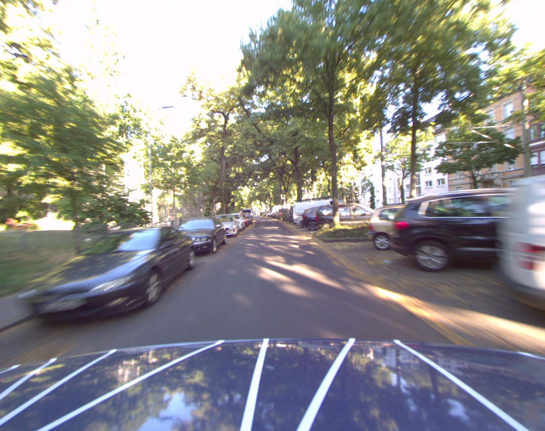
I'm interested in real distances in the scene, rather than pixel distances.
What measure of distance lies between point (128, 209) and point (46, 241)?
17.0ft

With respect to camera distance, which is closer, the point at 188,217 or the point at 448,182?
the point at 188,217

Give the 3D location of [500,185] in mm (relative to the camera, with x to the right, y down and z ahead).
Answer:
(32477, -4306, 37093)

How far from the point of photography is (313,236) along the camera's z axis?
13536 millimetres

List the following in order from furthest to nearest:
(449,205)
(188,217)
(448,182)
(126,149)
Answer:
(448,182) > (188,217) > (126,149) > (449,205)

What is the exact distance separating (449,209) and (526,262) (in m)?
2.64

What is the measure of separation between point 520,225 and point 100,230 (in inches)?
666

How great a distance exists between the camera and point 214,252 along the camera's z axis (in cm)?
973

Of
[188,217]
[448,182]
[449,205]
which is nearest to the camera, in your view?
[449,205]

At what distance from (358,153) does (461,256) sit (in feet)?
76.6

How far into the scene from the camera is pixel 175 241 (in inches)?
254

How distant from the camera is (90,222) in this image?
1385 cm

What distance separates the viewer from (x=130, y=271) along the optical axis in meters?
4.20

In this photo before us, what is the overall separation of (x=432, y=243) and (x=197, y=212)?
1203 inches

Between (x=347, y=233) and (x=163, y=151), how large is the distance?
40.9ft

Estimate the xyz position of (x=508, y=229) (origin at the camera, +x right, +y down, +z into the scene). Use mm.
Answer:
(3075, 178, 3411)

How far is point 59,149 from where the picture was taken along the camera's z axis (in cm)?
813

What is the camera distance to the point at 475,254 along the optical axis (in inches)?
202

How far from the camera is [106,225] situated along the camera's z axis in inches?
578

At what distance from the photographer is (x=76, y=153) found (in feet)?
29.2

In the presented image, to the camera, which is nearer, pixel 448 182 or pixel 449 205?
pixel 449 205

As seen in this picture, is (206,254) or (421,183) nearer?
(206,254)

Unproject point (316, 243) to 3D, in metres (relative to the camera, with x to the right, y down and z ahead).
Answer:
(2.01, 1.31, 11.92)
